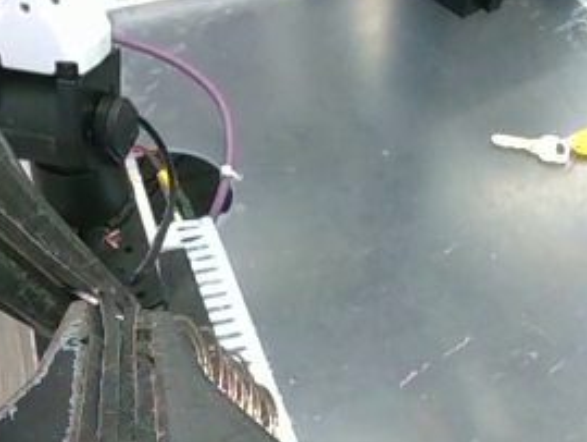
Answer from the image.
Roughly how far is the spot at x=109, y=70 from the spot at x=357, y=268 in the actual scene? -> 210 millimeters
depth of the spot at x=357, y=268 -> The depth is 581 millimeters.
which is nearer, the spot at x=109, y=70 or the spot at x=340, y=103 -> That would be the spot at x=109, y=70.
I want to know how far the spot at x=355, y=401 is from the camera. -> It's about 512 millimeters away.
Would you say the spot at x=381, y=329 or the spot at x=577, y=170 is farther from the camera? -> The spot at x=577, y=170 is the farther one.
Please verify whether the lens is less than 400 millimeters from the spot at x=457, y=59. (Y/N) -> N
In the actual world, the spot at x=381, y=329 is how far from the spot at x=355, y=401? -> Estimated: 55 millimeters.
